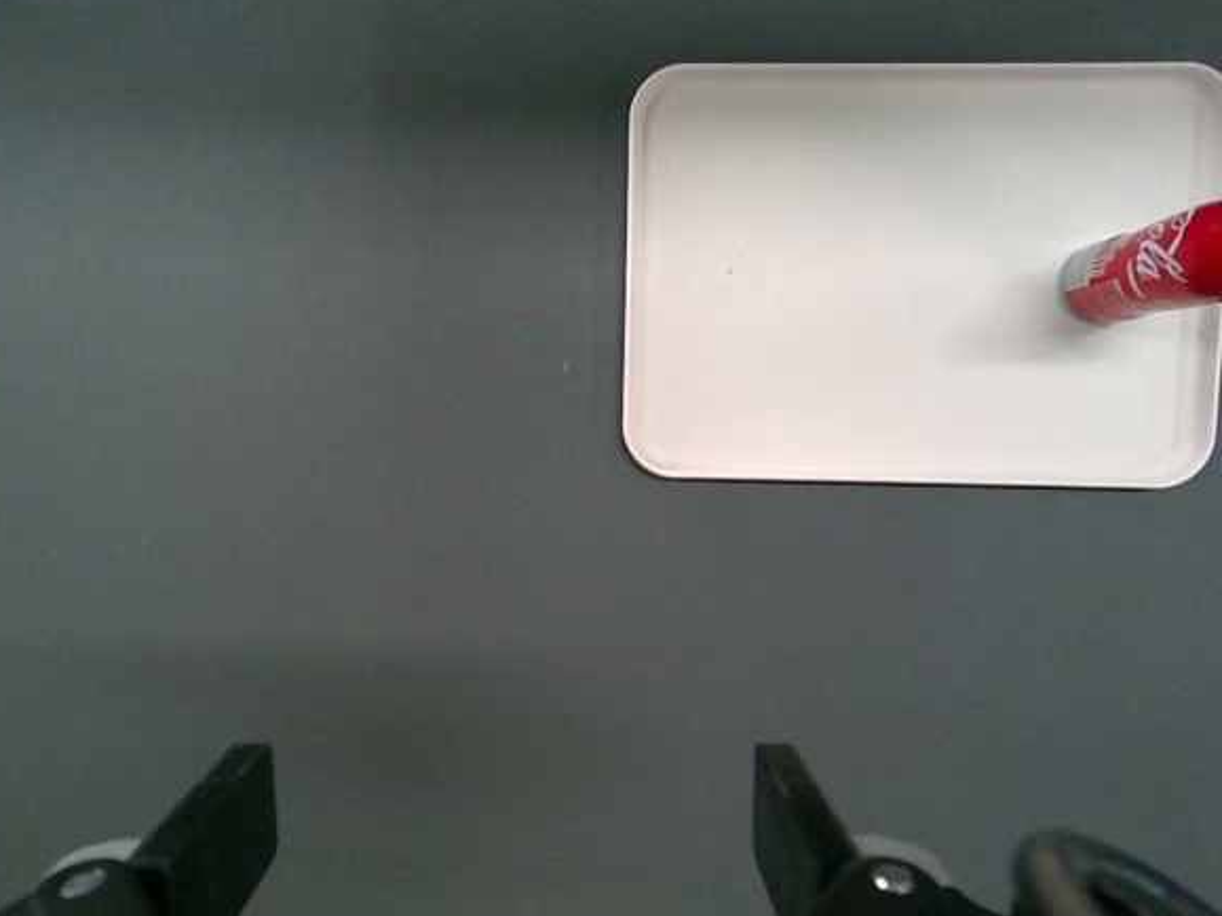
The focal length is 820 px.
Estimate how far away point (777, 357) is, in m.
0.535
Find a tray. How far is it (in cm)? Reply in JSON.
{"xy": [853, 233], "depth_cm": 52.7}
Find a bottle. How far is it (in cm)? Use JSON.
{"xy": [1163, 266], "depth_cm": 42.4}
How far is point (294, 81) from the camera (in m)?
0.540
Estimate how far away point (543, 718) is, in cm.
55.9
